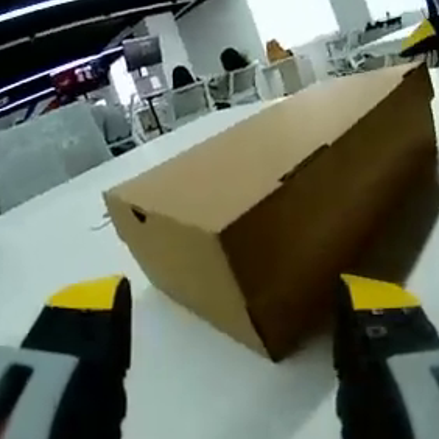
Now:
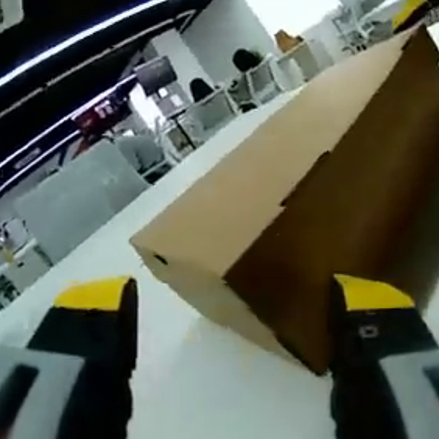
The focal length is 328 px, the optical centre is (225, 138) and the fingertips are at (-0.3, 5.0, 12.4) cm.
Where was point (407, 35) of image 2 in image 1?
[408, 66]
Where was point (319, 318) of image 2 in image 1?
[277, 305]
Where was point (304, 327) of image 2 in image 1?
[265, 311]
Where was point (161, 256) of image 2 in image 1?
[140, 211]
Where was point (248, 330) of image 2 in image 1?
[203, 304]
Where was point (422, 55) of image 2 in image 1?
[421, 87]
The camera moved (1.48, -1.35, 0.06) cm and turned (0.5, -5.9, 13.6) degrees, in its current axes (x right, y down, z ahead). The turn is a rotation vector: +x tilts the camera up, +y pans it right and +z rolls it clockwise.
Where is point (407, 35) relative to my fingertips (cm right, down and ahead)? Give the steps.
Same point in image 1: (408, 66)
Lens distortion: too large to triangulate
Depth by eye ≈ 25.6 cm
Right of the camera ≈ 16.5 cm
Down from the camera ≈ -9.4 cm
Offset = (right, down, depth) - fingertips = (16.5, -9.4, 25.6) - (-0.3, 5.0, 12.4) = (16.8, -14.4, 13.2) cm
Between the fingers? no
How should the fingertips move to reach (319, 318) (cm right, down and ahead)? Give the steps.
Same point in image 1: (277, 305)
Lens distortion: too large to triangulate
Depth by eye ≈ 14.4 cm
Right of the camera ≈ 4.8 cm
Down from the camera ≈ 9.2 cm
Offset = (right, down, depth) - fingertips = (4.8, 9.2, 14.4) - (-0.3, 5.0, 12.4) = (5.1, 4.2, 2.0) cm
Between the fingers? no
